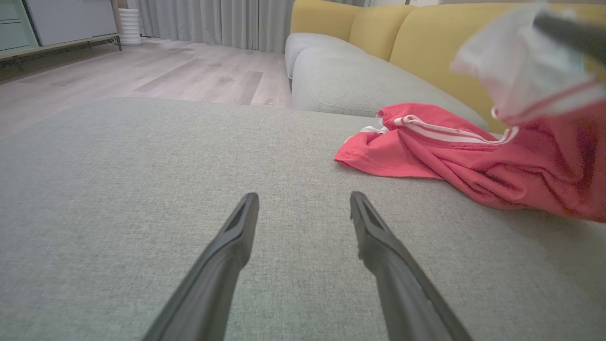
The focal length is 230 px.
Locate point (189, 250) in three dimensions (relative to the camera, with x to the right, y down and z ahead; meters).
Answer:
(-0.078, 0.047, 0.158)

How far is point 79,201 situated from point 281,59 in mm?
3046

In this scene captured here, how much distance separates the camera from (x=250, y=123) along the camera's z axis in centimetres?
32.4

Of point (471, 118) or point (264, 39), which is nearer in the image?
point (471, 118)

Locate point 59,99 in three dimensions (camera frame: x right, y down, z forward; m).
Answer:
(-1.318, -0.443, 1.178)

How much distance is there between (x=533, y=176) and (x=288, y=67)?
6.076ft

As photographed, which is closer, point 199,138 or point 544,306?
point 544,306

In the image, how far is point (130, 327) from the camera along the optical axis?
0.398ft

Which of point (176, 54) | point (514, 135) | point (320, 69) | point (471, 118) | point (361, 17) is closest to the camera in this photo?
point (514, 135)

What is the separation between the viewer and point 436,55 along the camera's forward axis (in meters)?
1.029

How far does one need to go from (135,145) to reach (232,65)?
2364 millimetres

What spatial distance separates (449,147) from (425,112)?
6.0 centimetres

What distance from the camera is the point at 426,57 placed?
3.631 ft

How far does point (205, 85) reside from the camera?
166.2 centimetres

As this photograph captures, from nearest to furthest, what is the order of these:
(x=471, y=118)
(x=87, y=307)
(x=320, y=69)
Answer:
(x=87, y=307)
(x=471, y=118)
(x=320, y=69)

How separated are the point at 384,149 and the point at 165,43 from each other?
11.706 ft

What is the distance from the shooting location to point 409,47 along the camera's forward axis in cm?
127.9

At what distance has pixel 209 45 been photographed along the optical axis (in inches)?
123.08

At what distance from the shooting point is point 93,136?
257 mm

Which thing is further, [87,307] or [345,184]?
[345,184]

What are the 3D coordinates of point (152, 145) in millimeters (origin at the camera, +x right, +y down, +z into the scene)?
(-167, -40, 252)

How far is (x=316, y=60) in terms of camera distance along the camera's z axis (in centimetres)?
98.9

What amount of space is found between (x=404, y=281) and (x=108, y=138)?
327 mm
